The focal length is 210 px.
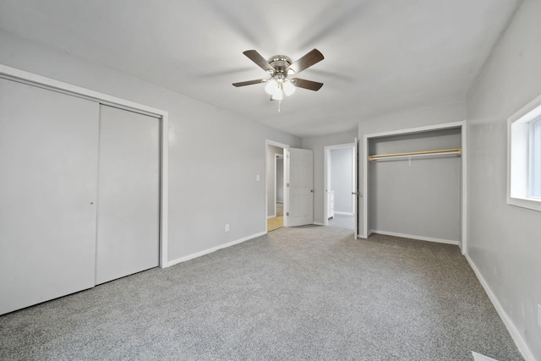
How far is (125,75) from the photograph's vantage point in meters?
2.47

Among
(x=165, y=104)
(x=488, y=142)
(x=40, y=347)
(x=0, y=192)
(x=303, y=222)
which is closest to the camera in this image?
(x=40, y=347)

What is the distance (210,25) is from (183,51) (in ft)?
1.65

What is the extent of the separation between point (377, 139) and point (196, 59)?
390 cm

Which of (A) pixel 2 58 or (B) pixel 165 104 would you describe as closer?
(A) pixel 2 58

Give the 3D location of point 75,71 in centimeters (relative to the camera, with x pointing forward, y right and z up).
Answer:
(213, -198, 111)

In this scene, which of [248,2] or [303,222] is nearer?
[248,2]

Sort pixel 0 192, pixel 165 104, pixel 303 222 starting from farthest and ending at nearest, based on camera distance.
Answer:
pixel 303 222, pixel 165 104, pixel 0 192

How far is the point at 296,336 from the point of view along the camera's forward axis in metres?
1.56

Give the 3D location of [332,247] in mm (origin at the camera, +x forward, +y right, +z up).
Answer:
(3646, 1081, -1162)

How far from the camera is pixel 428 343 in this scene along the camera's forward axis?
1480 mm

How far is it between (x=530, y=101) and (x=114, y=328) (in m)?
3.38

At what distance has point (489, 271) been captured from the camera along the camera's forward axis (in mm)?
2133

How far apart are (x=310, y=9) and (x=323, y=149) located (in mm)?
4222

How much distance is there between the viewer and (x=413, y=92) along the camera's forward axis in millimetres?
2941

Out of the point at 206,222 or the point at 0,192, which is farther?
the point at 206,222

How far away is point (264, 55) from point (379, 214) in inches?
158

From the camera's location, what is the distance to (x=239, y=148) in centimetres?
393

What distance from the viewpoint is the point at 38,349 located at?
1.44m

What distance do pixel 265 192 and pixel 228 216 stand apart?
1080 mm

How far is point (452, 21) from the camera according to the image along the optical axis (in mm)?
1629

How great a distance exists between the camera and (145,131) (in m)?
2.70

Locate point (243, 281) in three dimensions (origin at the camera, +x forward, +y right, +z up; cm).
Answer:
(243, -31, -117)
